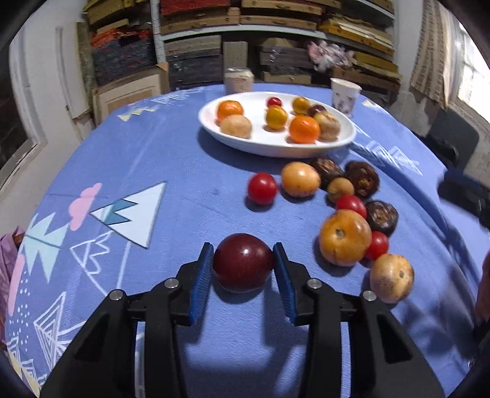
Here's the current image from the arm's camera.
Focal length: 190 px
Does the red tomato at x=262, y=187 surpass 50 mm in width? Answer yes or no.
No.
Which of the two, the large orange fruit at x=303, y=127 or the red tomato at x=262, y=187, is further from the camera?
That's the large orange fruit.
How far does the white plate at x=264, y=143 lie from the point of view of this shot? Roughly is fine.
It's roughly 196 mm from the lens.
